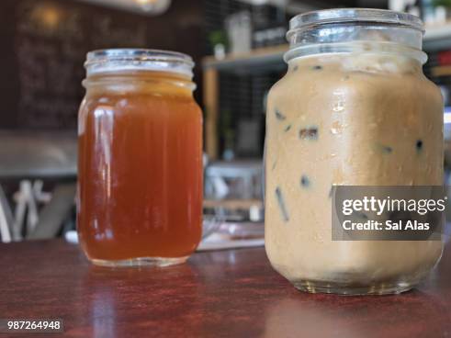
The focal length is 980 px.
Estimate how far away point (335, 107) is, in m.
0.454
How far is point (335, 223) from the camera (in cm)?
45.0
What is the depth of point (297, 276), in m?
0.463
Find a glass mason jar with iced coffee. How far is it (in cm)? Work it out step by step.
Pixel: (350, 144)
Endpoints: (336, 290), (361, 9)
Size in the image = √((361 - 336)² + (290 - 9)²) = 282 px
Real size ≈ 13.3 cm
Distance from the camera = focal length · real size / size in the image = 980 · 13.3 / 282 = 46.2 cm
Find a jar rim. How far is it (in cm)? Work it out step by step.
Pixel: (355, 17)
Endpoints: (289, 20), (421, 19)
Size in the image = √((421 - 289)² + (20 - 19)²) = 132 px
Real size ≈ 6.4 cm
Distance from the camera = focal length · real size / size in the image = 980 · 6.4 / 132 = 47.5 cm
